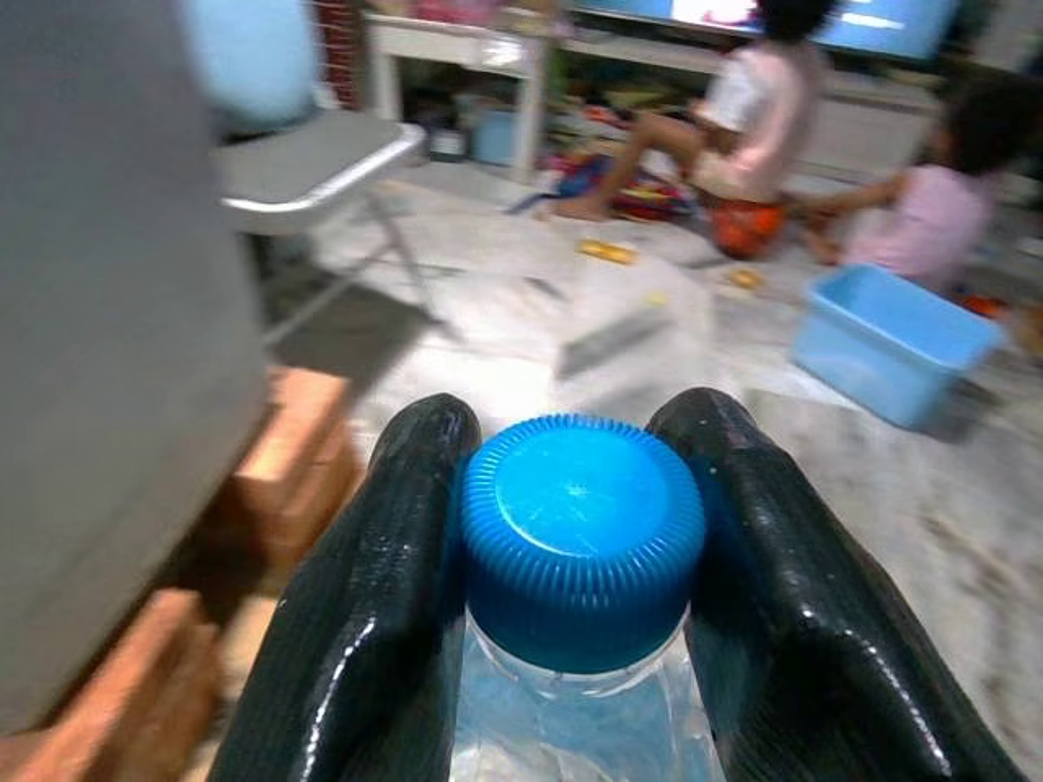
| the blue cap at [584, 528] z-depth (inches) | 2.8 |
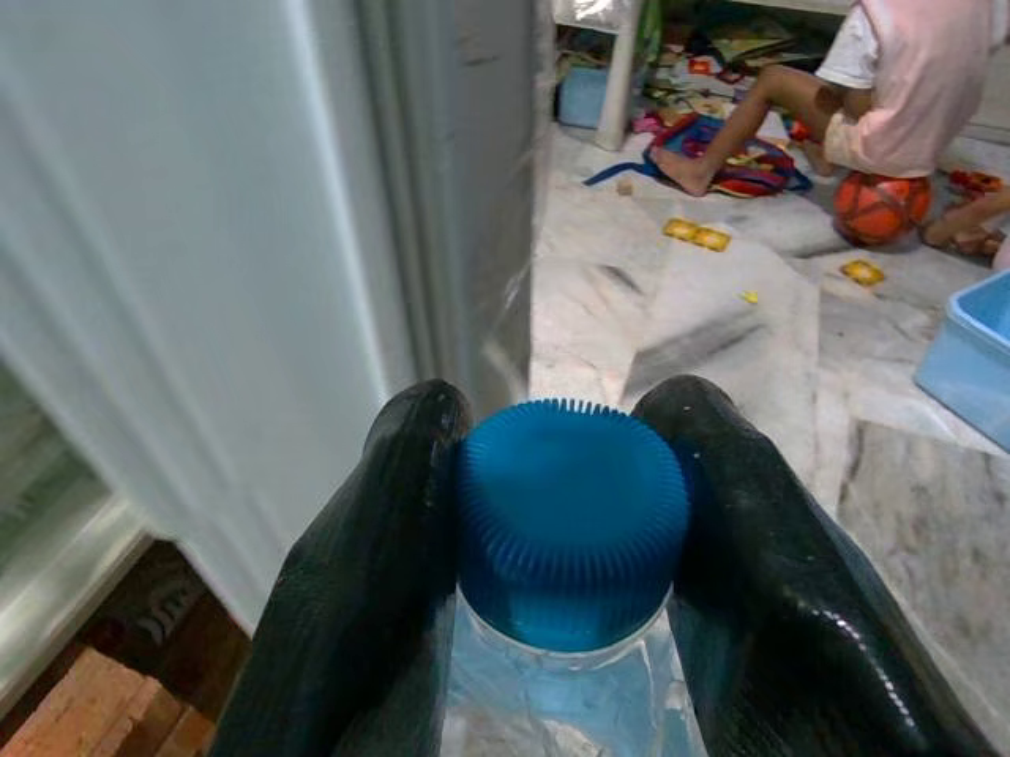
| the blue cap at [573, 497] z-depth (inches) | 2.9 |
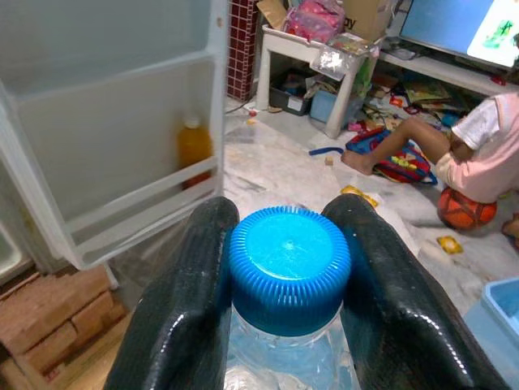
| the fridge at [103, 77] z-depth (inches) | 17.7 |
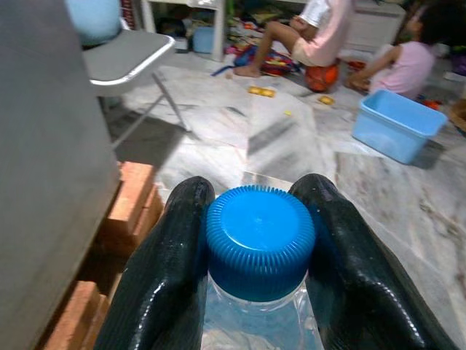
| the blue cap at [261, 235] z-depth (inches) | 2.7 |
